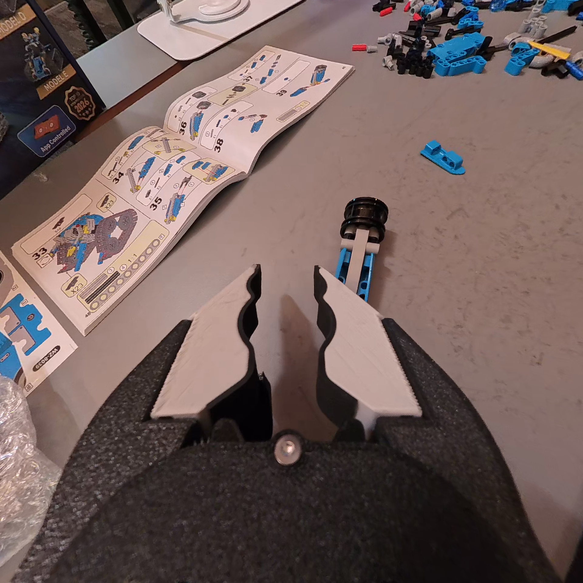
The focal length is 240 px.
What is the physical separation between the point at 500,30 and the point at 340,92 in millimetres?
194

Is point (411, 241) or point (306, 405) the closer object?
point (306, 405)

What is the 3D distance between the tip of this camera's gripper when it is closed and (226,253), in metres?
0.069

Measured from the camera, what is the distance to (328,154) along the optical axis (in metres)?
0.226

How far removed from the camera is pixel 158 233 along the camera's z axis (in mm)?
203

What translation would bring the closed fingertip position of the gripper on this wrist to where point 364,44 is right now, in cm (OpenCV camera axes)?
(8.7, -27.8, 13.7)

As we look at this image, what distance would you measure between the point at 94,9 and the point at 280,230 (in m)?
3.423

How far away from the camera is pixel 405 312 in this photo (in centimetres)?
16.2

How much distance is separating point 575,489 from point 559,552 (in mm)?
29

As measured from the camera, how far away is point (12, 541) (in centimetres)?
12.3

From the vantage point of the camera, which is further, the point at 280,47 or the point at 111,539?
the point at 280,47

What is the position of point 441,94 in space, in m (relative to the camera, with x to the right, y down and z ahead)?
(0.147, -0.193, 0.240)

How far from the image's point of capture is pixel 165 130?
0.264 metres

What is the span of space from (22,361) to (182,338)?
0.614 feet

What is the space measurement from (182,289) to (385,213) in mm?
158

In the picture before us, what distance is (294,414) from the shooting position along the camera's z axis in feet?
0.477

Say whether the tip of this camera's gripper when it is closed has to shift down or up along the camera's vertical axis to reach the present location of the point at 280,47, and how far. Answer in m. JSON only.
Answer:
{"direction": "up", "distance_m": 0.293}

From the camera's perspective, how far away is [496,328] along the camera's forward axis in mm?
151

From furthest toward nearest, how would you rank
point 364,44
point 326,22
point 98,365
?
point 326,22 > point 364,44 > point 98,365

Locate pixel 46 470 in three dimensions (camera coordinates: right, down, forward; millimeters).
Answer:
(-129, 94, 129)

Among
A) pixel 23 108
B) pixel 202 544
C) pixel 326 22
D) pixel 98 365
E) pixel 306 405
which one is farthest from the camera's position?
pixel 326 22

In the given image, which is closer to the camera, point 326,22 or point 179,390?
point 179,390

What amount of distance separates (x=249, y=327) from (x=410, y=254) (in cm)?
13.5

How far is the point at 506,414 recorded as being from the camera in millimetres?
133

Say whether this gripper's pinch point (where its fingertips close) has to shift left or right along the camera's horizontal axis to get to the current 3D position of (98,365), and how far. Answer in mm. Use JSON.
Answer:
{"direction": "left", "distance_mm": 135}

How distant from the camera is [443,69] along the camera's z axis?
246 mm

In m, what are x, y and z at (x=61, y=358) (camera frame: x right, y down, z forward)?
(-0.165, 0.048, 0.176)
